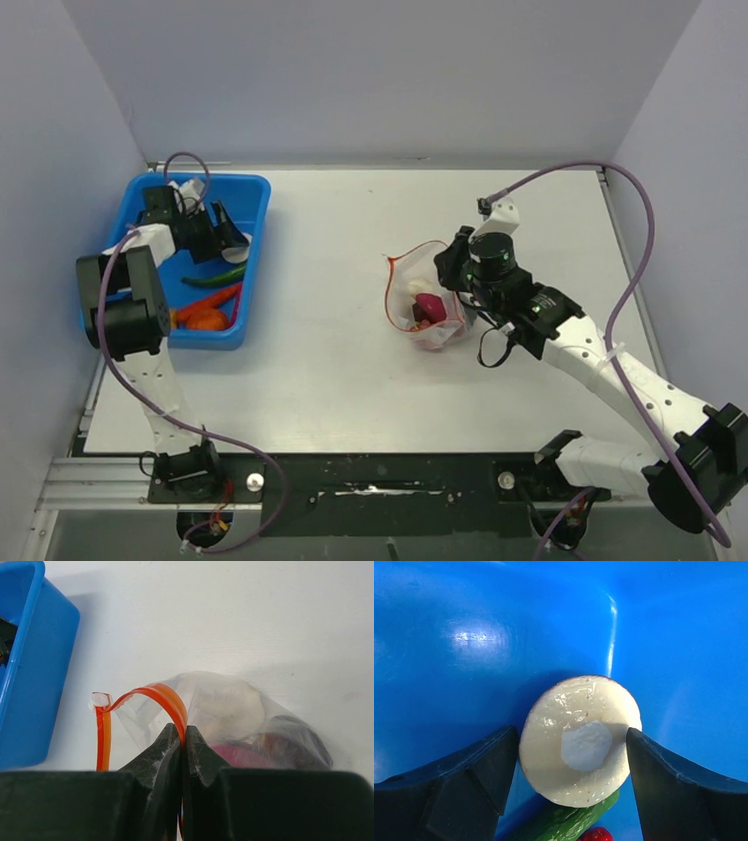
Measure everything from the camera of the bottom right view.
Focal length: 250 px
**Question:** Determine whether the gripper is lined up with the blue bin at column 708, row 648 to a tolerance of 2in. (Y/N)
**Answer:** N.

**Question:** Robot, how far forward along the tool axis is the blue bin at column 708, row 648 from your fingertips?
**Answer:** 1.1in.

